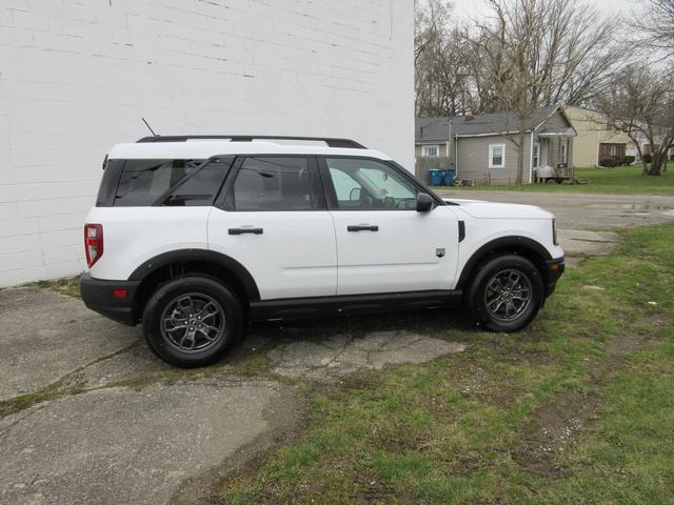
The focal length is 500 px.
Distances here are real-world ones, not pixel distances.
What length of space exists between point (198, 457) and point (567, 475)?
6.79 feet

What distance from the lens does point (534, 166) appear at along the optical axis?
100 ft

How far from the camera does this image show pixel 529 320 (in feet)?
16.0

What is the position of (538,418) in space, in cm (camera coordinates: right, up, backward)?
(134, -110, -334)

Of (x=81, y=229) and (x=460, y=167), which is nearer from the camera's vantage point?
(x=81, y=229)

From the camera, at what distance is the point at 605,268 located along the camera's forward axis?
24.5 ft

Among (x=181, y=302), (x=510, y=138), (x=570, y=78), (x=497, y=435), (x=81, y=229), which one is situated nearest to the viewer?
(x=497, y=435)

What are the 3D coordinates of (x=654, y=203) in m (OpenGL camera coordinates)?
(10.59, 1.63, -16.75)

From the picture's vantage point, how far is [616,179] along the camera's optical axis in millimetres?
31547

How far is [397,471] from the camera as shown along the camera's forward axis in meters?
2.74

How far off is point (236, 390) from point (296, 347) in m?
0.94

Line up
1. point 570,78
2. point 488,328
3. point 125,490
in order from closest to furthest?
point 125,490 < point 488,328 < point 570,78

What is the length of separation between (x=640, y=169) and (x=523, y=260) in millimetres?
47202

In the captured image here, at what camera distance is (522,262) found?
15.5ft

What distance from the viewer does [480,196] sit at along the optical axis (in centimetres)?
2120

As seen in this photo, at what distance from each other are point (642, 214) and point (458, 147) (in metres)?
19.3

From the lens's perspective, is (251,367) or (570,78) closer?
(251,367)

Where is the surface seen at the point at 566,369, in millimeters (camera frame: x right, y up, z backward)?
(1850, -948, -4055)

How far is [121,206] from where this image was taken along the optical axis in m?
3.95

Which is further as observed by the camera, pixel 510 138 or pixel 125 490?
pixel 510 138

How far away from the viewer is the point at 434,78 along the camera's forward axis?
47594 millimetres

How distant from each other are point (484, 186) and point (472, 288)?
24.9 m

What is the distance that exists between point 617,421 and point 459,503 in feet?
4.64
